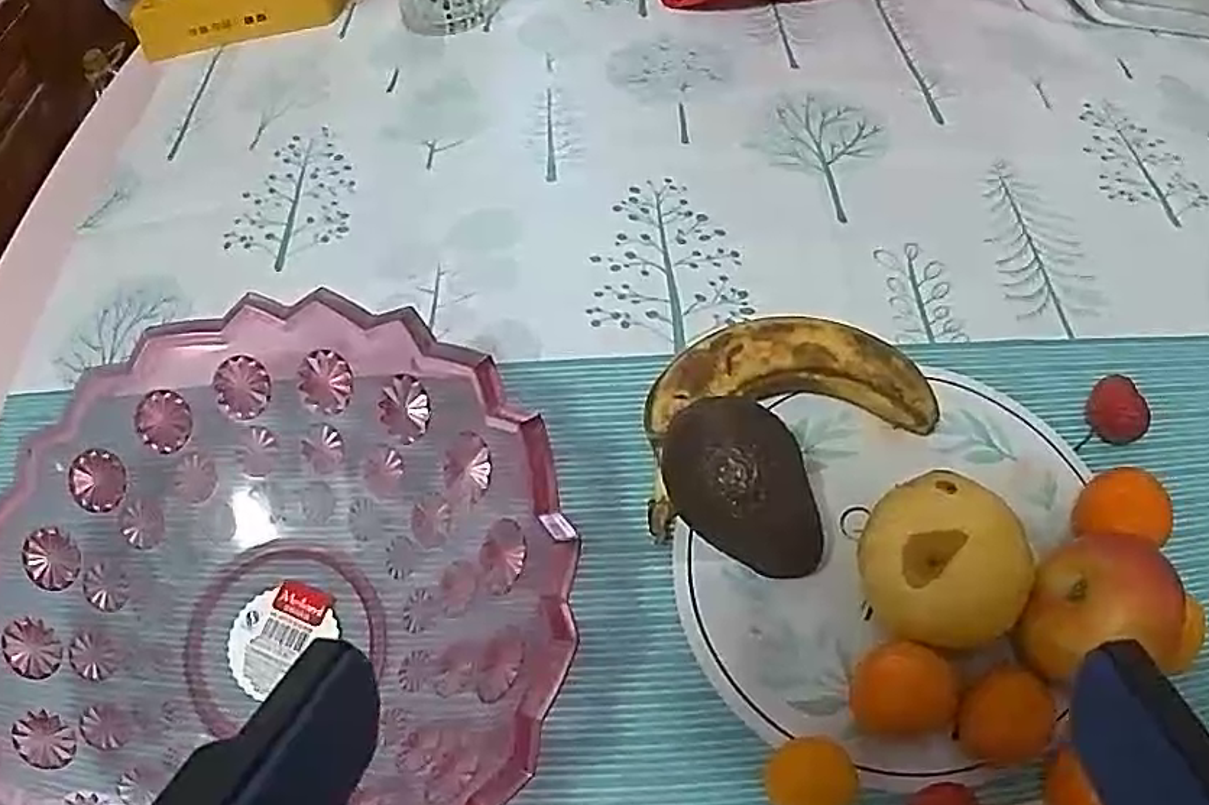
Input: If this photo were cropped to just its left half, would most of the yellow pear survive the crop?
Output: No
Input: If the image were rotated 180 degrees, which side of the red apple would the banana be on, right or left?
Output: Right
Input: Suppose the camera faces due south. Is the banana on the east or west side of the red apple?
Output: East
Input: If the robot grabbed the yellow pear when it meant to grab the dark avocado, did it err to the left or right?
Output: Right
